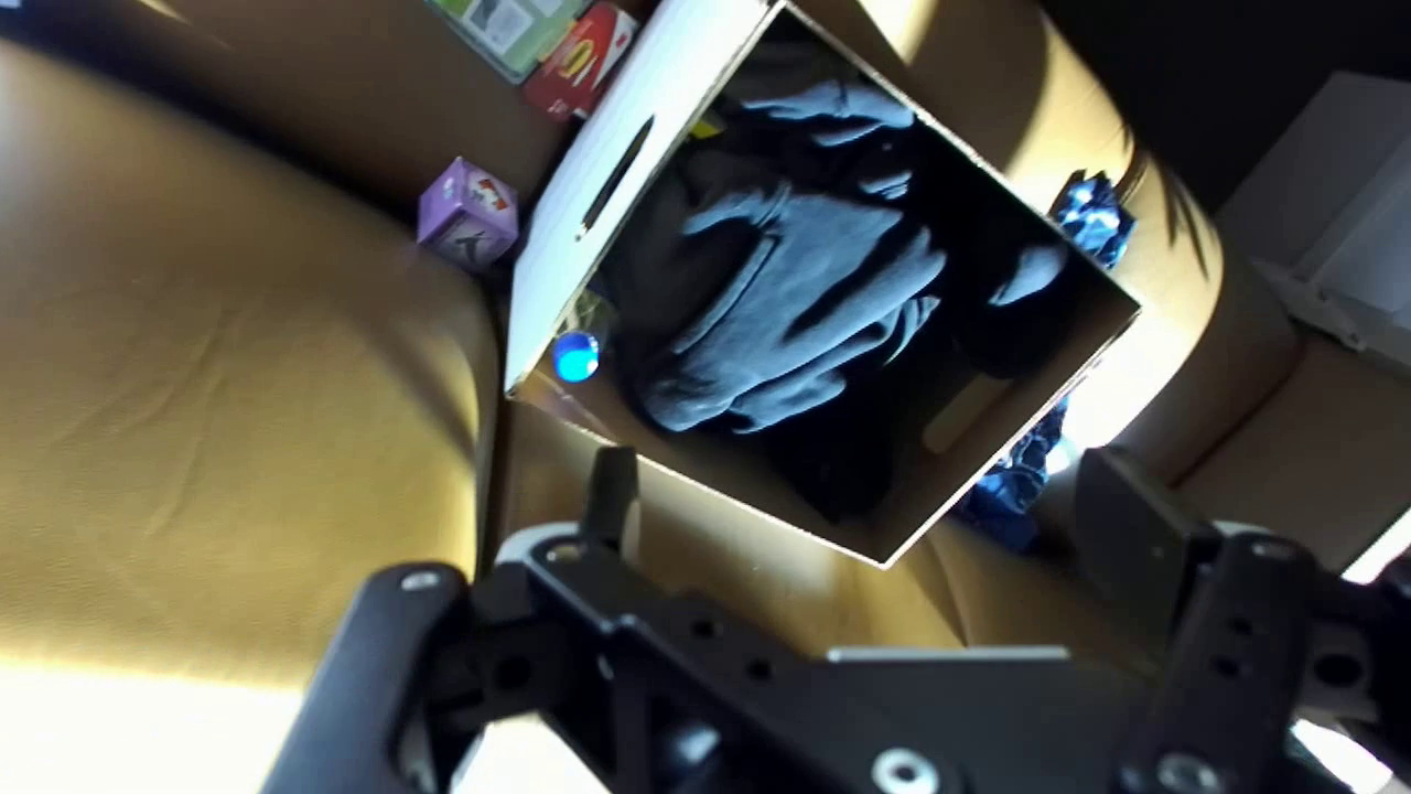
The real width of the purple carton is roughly 0.089 m.
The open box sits 0.600 m from the camera.
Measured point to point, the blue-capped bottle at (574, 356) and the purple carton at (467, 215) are 0.186 m apart.
